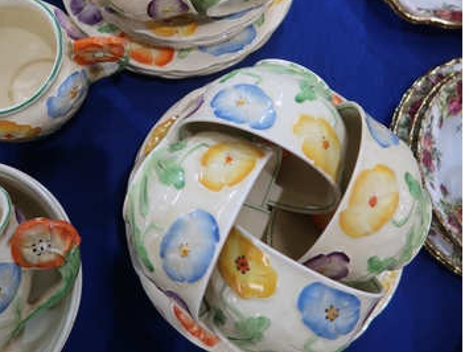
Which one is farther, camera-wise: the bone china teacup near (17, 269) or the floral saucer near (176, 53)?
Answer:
floral saucer
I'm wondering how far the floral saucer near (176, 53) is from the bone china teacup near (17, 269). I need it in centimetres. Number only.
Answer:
16.9
